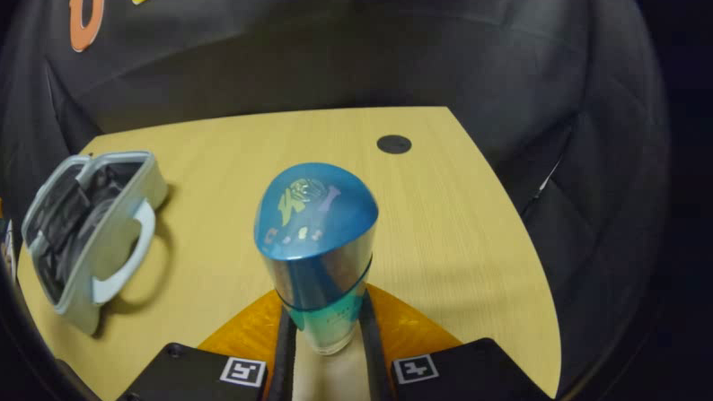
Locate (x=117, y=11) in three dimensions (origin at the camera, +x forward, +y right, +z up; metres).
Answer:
(0.365, -0.541, 0.495)

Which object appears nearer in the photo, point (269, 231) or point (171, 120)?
point (269, 231)

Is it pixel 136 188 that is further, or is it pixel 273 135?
pixel 273 135

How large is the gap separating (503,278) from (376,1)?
558mm

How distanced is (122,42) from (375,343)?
0.807 meters

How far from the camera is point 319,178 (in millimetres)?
82

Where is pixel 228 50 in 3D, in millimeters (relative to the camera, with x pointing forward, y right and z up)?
(501, -260, 356)

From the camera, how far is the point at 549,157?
743 mm

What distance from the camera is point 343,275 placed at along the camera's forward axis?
0.267ft

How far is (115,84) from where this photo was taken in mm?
508

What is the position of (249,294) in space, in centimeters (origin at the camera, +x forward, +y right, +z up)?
(27.3, -10.6, -11.1)

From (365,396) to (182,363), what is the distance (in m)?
0.186

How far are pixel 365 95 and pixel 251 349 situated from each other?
60.6 centimetres

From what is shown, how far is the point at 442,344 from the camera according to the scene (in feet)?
0.299

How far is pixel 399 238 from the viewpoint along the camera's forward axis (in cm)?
32.9

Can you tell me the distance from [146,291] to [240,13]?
1.898 feet

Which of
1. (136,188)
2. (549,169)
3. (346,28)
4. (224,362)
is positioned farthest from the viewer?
(549,169)

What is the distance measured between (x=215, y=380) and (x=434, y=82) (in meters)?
0.657

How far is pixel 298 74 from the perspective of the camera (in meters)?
0.557

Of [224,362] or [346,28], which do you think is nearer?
[224,362]

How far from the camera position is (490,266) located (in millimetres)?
290

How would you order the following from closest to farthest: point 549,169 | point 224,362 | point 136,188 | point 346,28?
point 224,362 → point 136,188 → point 346,28 → point 549,169

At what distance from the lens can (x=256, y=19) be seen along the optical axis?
45.6cm
